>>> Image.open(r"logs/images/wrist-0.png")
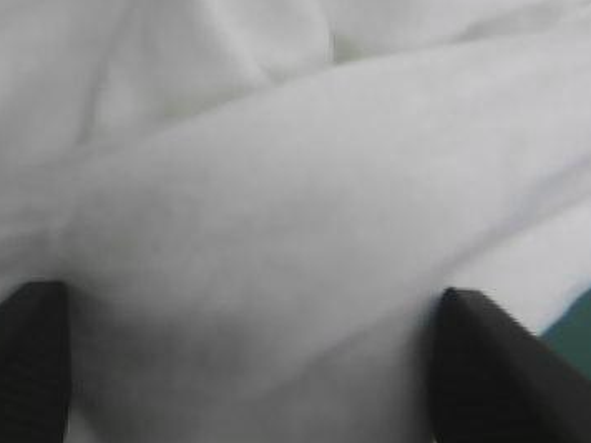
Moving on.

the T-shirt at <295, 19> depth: 12.0 cm
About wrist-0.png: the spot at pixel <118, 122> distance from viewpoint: 12.2 cm
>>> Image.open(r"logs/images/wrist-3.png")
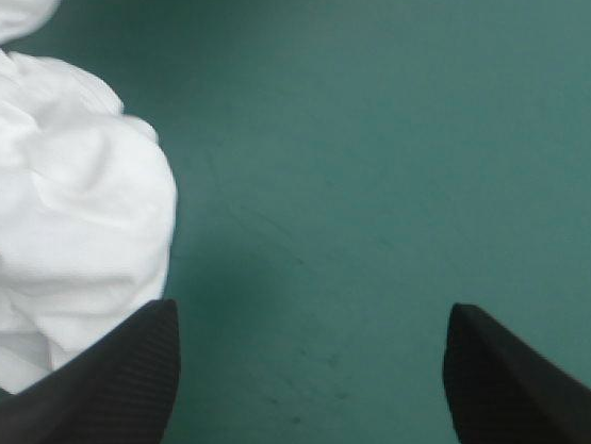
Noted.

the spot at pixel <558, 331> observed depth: 37.0 cm
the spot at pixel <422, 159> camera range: 36.0 cm
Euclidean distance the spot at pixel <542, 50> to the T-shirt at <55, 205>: 34.3 cm
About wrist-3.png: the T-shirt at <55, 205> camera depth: 26.7 cm
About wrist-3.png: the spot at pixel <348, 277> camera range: 34.7 cm
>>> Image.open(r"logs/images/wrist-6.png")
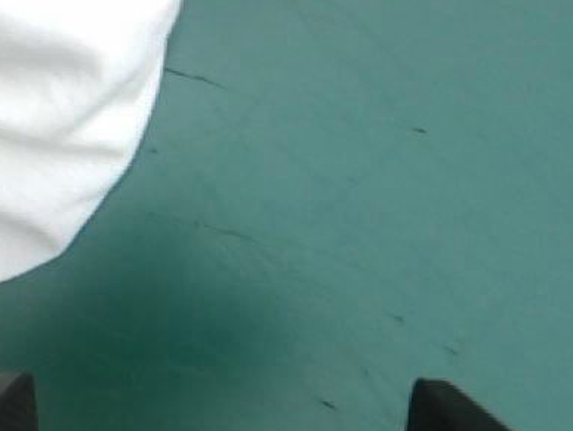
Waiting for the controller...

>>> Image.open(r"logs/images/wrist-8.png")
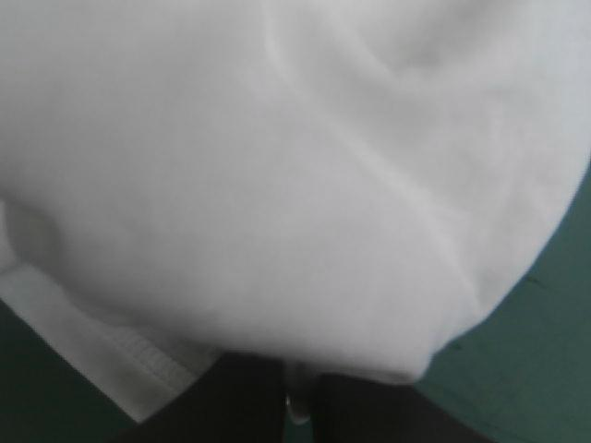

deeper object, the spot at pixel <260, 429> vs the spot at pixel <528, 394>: The spot at pixel <528, 394>
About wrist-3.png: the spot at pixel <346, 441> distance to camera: 34.0 cm
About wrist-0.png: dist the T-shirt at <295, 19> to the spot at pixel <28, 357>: 6.0 cm
